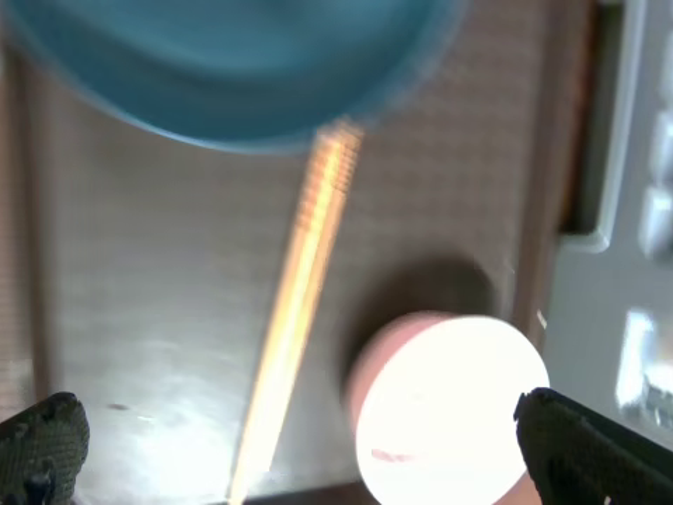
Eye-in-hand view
What's the distance to the spot at <60, 96> from the camera position?
A. 399 millimetres
B. 818 millimetres
C. 1678 millimetres
D. 194 millimetres
D.
What distance is the spot at <651, 366> from the camera at?
A. 278 millimetres
B. 1191 millimetres
C. 576 millimetres
D. 134 millimetres
A.
Distance from the spot at <60, 96> to the spot at <293, 265>?
A. 408 millimetres
B. 237 millimetres
C. 138 millimetres
C.
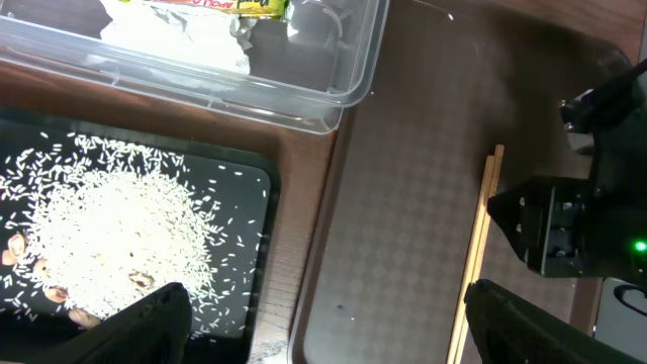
What's the distance to the spot at <217, 46> from the camera position?
A. 265 millimetres
B. 167 millimetres
A.
What distance is the spot at <152, 235> from the camera at?
A. 151 millimetres
B. 293 millimetres
B.
Distance from the spot at <149, 186> to the spot at <217, 46>?
A. 138 millimetres
B. 494 millimetres
C. 73 millimetres
D. 261 millimetres
A.
